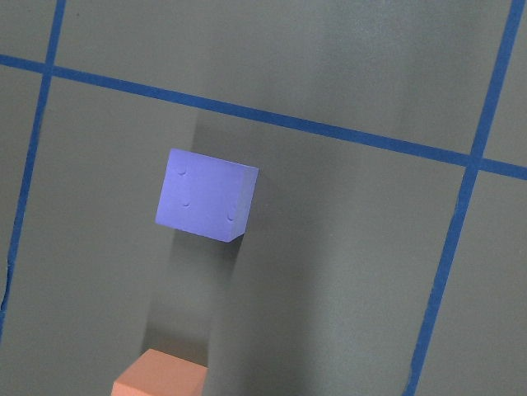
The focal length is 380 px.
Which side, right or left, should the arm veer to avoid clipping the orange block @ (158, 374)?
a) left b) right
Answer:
b
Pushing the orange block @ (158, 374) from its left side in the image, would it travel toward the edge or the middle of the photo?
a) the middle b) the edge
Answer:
a
